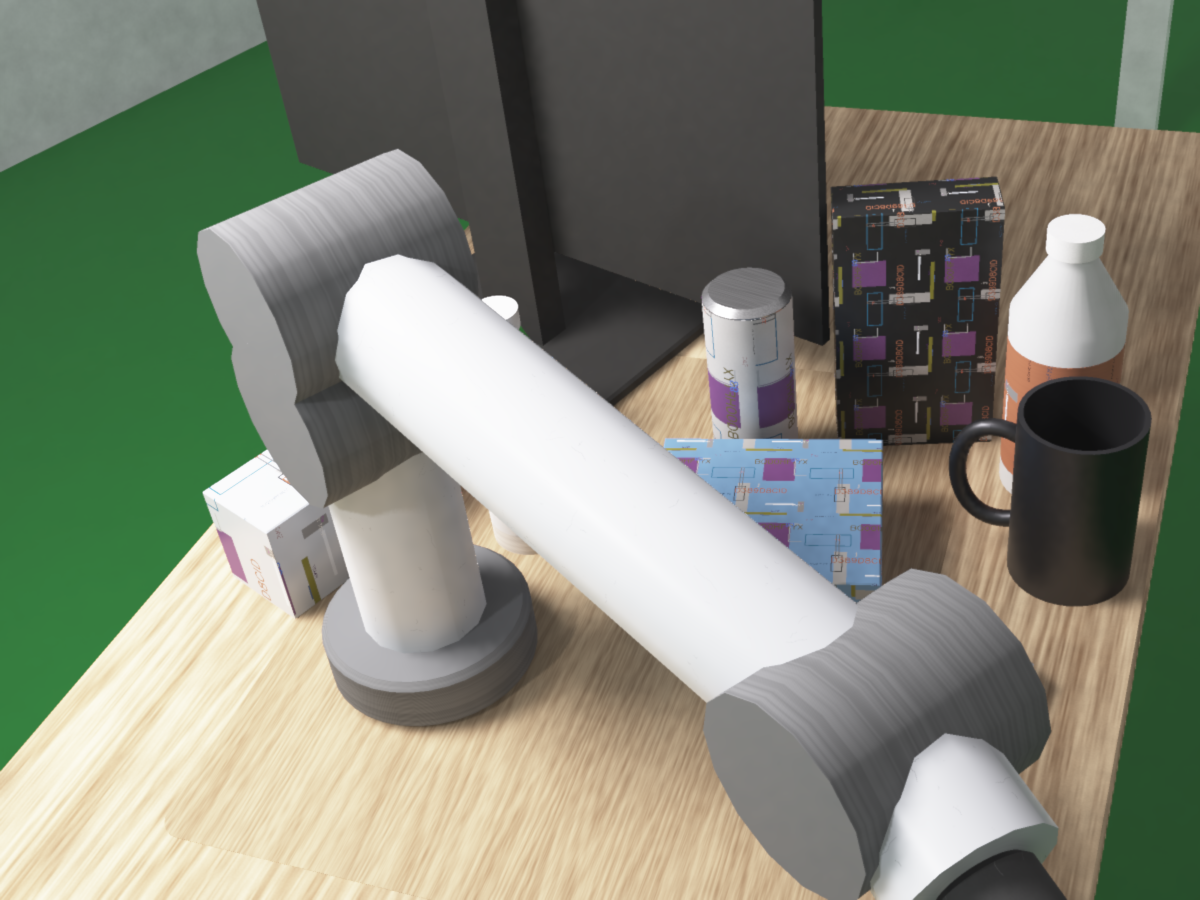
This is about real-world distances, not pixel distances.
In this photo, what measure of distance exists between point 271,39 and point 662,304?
362mm

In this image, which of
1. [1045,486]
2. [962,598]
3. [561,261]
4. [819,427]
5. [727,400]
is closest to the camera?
[962,598]

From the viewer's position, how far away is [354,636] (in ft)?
2.746

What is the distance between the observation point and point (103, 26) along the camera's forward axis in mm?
3056

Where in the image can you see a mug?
(1065, 488)

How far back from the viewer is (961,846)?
52.3cm

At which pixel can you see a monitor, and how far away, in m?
(586, 150), 0.979 m

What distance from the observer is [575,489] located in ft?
2.014

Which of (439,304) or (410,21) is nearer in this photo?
(439,304)

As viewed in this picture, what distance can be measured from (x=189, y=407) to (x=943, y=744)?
6.206 ft

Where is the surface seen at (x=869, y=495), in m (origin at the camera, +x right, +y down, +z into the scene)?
(0.153, 0.026, 0.855)

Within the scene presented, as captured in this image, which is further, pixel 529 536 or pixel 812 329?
pixel 812 329

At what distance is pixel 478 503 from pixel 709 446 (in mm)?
162

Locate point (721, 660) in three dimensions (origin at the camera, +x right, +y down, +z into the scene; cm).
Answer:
(4.7, 8.1, 58.3)

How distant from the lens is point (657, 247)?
0.985 metres

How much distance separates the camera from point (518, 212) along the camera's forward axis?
1.017 meters

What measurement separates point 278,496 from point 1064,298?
46.1cm

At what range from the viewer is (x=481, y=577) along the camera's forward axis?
0.863 meters

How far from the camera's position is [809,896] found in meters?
0.715
